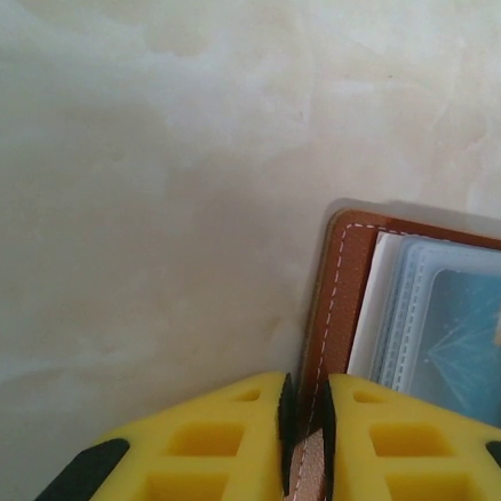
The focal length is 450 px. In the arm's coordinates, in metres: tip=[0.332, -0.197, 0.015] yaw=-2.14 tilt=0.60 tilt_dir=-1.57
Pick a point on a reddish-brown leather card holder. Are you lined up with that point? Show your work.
Reddish-brown leather card holder: pixel (341, 296)
Going straight down, the gripper lands at: (308, 394)
Offset right in the picture ≈ 0.007 m
Offset up in the picture ≈ 0.020 m
Picture right, in the arm's axes = (cos(yaw), sin(yaw)) = (cos(-2.14), sin(-2.14)) = (-0.539, -0.842)
Picture up, in the arm's axes = (-sin(yaw), cos(yaw)) = (0.842, -0.539)
Move = offset right * picture right + offset up * picture up = 0.007 * (-0.539, -0.842) + 0.020 * (0.842, -0.539) = (0.013, -0.017) m
New position = tip + move = (0.332, -0.197) + (0.013, -0.017) = (0.345, -0.214) m
Length of the move = sqrt(0.013^2 + (-0.017)^2) = 0.021 m
Lined up (within 0.02 m)? 0.021 >= 0.02, so no
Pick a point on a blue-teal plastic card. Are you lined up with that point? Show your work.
Blue-teal plastic card: pixel (484, 347)
Going straight down, the gripper lands at: (308, 394)
Offset right in the picture ≈ 0.040 m
Offset up in the picture ≈ 0.006 m
Picture right, in the arm's axes = (cos(yaw), sin(yaw)) = (cos(-2.14), sin(-2.14)) = (-0.539, -0.842)
Picture up, in the arm's axes = (-sin(yaw), cos(yaw)) = (0.842, -0.539)
Move = offset right * picture right + offset up * picture up = 0.040 * (-0.539, -0.842) + 0.006 * (0.842, -0.539) = (-0.017, -0.037) m
New position = tip + move = (0.332, -0.197) + (-0.017, -0.037) = (0.315, -0.234) m
Length of the move = sqrt((-0.017)^2 + (-0.037)^2) = 0.041 m
Lined up (within 0.02 m)? 0.041 >= 0.02, so no
